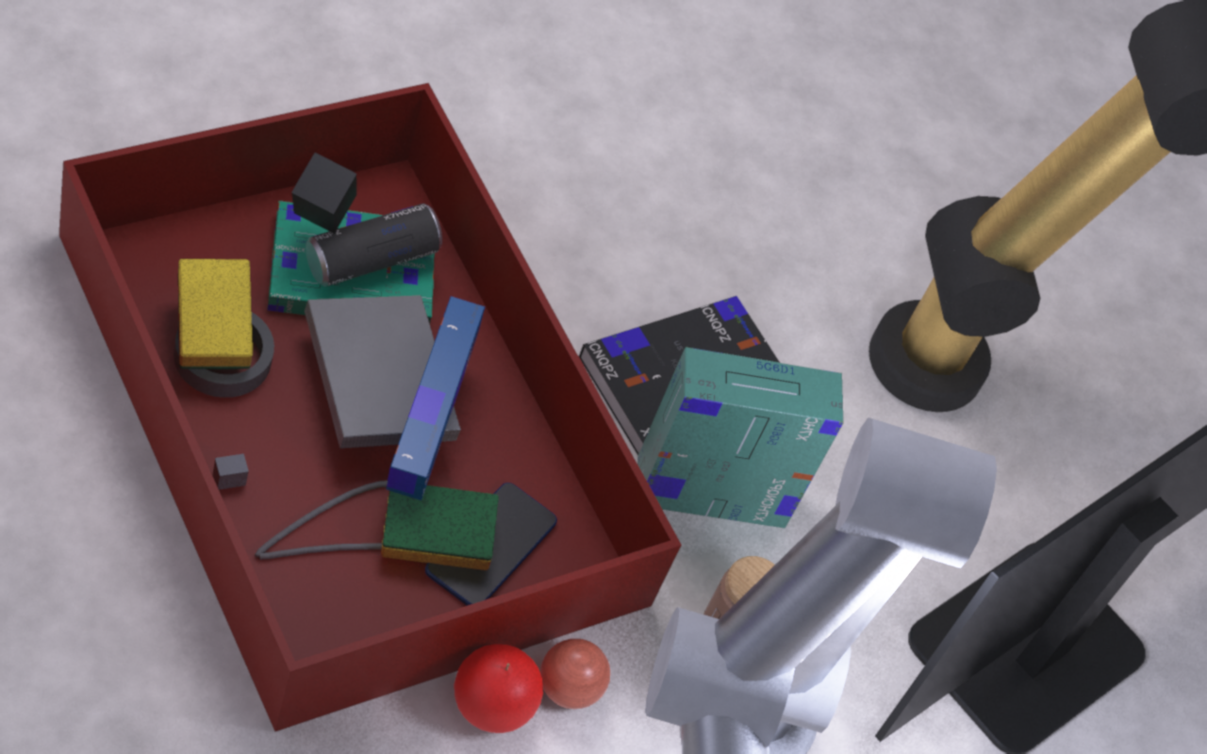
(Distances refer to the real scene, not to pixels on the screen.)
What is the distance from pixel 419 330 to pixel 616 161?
384 mm

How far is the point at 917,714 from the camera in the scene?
2209 millimetres

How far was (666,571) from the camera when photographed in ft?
7.37

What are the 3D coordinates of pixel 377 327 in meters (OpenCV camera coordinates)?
(-0.229, -0.050, 2.353)

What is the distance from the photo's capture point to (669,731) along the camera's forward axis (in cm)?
222.7

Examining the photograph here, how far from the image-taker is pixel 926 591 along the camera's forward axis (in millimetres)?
2387

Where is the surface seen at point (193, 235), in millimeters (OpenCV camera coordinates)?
(-429, -148, 2432)

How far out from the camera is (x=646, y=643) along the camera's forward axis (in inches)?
89.65

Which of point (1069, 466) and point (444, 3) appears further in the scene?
point (444, 3)

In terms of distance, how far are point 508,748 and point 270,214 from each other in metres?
0.65

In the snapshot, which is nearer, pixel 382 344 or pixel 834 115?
pixel 382 344

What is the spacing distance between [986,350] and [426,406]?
65.9 cm

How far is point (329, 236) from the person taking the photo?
2372 mm

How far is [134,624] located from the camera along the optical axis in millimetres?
2165

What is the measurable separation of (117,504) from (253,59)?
60.2 cm

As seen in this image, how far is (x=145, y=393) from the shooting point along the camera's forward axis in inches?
88.32

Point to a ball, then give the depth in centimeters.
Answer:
(575, 673), 216.8 centimeters

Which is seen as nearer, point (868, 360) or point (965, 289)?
point (965, 289)
